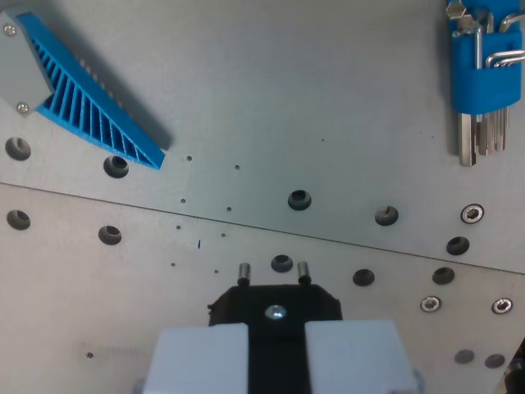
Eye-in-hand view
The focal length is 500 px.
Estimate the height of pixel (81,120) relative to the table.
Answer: 3.2 cm
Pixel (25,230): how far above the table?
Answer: 0.0 cm
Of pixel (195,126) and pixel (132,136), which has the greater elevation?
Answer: Pixel (132,136)
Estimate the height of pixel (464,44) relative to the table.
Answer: 2.0 cm
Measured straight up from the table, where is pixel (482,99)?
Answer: 2.3 cm
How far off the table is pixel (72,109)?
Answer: 3.2 cm
